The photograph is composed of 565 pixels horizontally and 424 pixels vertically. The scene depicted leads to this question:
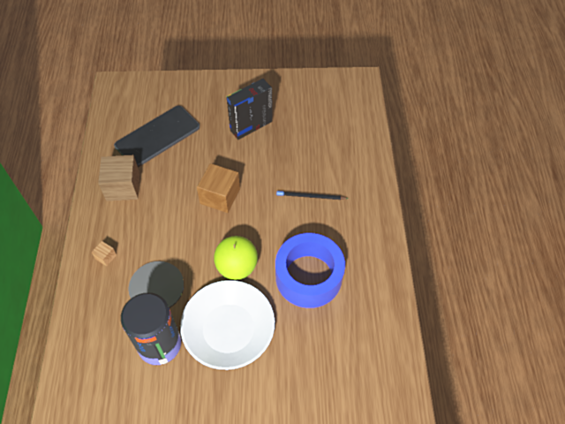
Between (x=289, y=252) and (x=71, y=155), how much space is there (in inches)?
46.57

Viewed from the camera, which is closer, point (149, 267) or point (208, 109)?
point (149, 267)

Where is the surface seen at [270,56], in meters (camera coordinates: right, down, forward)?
(-0.042, -0.548, 2.114)

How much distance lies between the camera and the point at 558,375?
59.81 inches

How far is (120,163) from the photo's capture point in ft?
3.349

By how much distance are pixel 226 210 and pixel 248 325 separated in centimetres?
21.1

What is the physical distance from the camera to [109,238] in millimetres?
1007

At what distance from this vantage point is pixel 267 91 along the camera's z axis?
1.064 meters

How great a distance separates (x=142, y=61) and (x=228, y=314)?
55.72 inches

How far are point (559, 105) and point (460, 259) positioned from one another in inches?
28.18

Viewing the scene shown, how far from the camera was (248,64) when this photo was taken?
2095 millimetres

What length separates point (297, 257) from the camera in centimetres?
98.6

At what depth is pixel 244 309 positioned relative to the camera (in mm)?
936

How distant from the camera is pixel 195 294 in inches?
36.55

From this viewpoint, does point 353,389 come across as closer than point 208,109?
Yes

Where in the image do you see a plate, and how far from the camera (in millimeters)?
(227,325), 922 millimeters

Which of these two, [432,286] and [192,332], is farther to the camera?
[432,286]

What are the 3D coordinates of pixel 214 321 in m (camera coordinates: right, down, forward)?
(-0.105, 0.170, 0.925)
